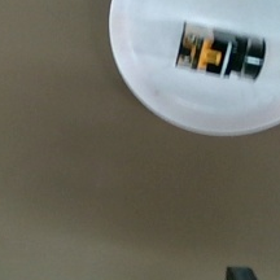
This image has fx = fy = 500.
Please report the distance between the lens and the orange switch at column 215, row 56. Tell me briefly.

About 38.5 cm.

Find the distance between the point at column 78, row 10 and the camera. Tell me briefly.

It's 41.0 cm away.

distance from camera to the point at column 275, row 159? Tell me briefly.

About 45.2 cm.

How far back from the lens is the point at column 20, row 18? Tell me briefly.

That's 41.9 cm.

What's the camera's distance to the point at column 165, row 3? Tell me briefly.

Around 39.3 cm.

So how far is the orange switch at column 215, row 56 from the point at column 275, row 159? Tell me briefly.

Looks like 12.2 cm.

